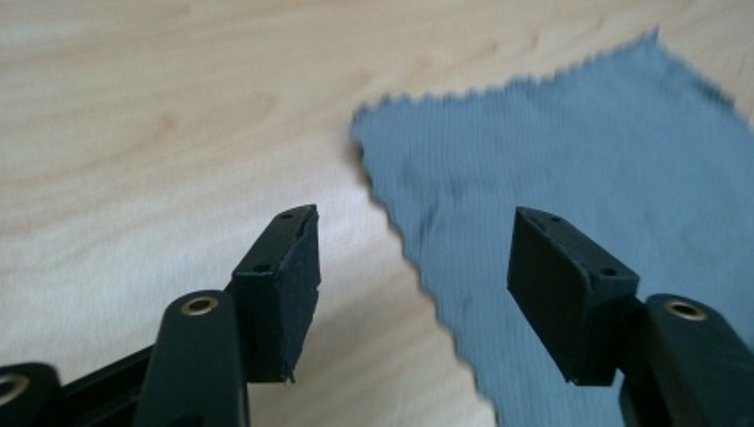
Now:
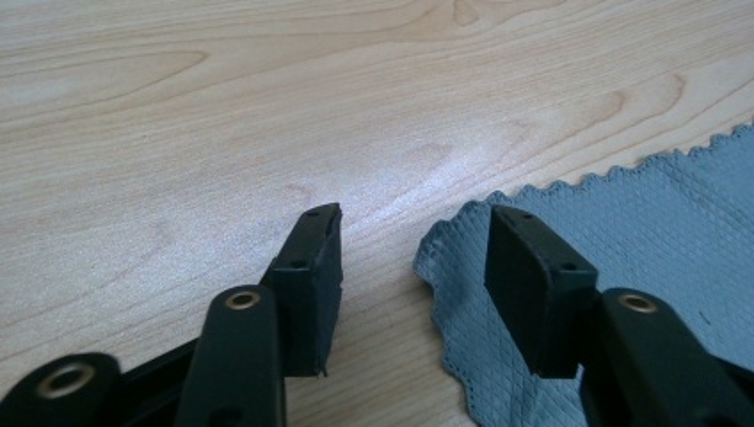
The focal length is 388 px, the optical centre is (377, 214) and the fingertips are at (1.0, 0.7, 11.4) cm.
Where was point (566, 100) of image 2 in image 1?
[454, 44]
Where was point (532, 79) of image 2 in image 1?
[431, 30]
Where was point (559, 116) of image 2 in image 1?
[449, 53]
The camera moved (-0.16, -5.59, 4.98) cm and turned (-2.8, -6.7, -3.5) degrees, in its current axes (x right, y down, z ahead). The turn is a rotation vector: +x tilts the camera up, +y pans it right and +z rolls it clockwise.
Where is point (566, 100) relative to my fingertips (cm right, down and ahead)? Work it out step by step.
Match in image 1: (454, 44)
Lens distortion: small
Corrected for the turn = (454, 44) rotated by (2.8, 6.7, 3.5) degrees = (516, 22)
Shift in y = 22 - 100 = -78 px
Pixels from centre = 22 - 214 = -192 px
Depth = (focal length · move down - pixels from centre · move ahead) / shift = (388 · (-5.59) - (-192) · 4.98) / (-78) = (-2168.92 - (-956.16)) / (-78) = -1212.76 / (-78) = 15.5 cm
Right of the camera = (x - centre x) · depth / focal length = (566 - 377) · 15.5 / 388 = 7.6 cm
Down from the camera = (y - centre y) · depth / focal length = (100 - 214) · 15.5 / 388 = -4.6 cm
Offset = (right, down, depth) - fingertips = (7.6, -4.6, 15.5) - (1.0, 0.7, 11.4) = (6.6, -5.3, 4.1) cm
Is that point where the fingertips would close? no
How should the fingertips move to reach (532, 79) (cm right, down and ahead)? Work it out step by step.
Match in image 1: (431, 30)
Lens distortion: small
Corrected for the turn = (431, 30) rotated by (2.8, 6.7, 3.5) degrees = (493, 6)
Shift in y = 6 - 79 = -73 px
Pixels from centre = 6 - 214 = -208 px
Depth = (focal length · move down - pixels from centre · move ahead) / shift = (388 · (-5.59) - (-208) · 4.98) / (-73) = (-2168.92 - (-1035.84)) / (-73) = -1133.08 / (-73) = 15.5 cm
Right of the camera = (x - centre x) · depth / focal length = (532 - 377) · 15.5 / 388 = 6.2 cm
Down from the camera = (y - centre y) · depth / focal length = (79 - 214) · 15.5 / 388 = -5.4 cm
Offset = (right, down, depth) - fingertips = (6.2, -5.4, 15.5) - (1.0, 0.7, 11.4) = (5.2, -6.1, 4.1) cm
Is that point where the fingertips would close? no
